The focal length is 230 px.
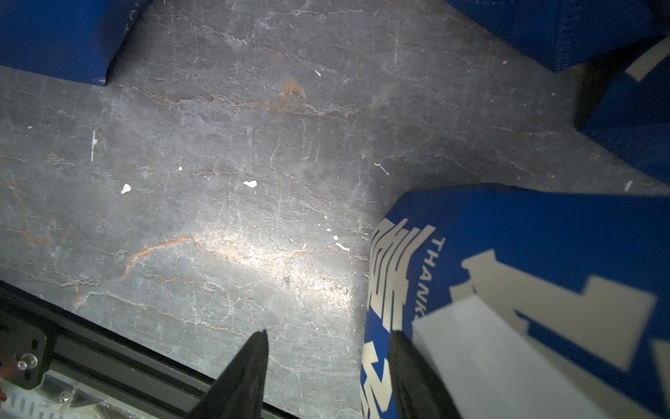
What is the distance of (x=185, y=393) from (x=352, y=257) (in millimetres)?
219

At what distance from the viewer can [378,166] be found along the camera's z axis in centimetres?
20.3

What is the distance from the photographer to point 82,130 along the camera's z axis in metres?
0.21

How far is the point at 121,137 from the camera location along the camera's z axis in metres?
0.21

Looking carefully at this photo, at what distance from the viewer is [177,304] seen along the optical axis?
0.23 m

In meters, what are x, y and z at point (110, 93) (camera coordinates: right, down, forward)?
(-0.190, -0.093, 0.204)

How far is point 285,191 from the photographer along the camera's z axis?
209 millimetres

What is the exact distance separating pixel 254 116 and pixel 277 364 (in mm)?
222

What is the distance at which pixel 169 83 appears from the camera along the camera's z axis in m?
0.20

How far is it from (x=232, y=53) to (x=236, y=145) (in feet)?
0.23

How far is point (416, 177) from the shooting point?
0.20 meters

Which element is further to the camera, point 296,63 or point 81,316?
point 81,316

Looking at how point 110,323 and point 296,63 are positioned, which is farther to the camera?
point 110,323

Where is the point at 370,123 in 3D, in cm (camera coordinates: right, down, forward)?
(3.6, -6.8, 19.9)

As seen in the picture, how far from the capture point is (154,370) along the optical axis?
0.24 m

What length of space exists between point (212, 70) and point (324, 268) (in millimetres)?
187

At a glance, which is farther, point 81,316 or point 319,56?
point 81,316

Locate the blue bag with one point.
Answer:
[526, 233]
